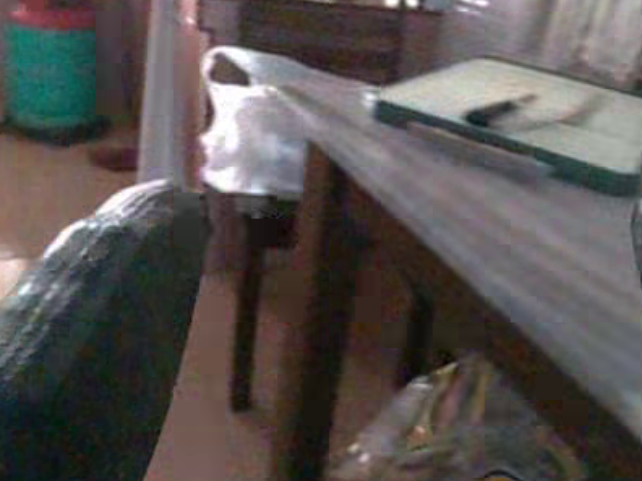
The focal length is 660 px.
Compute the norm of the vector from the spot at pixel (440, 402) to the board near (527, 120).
590 mm
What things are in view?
A table with a dark-edged pale board on it, a dark object on the board, a white plastic bag, a clear plastic bag below, and a green container with a red top.
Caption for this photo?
Blurry view of a table and plastic bags
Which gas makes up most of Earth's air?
Nitrogen
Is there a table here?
Yes, there is.
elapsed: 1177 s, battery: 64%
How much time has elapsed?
1177 s
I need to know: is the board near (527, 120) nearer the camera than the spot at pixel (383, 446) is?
Yep
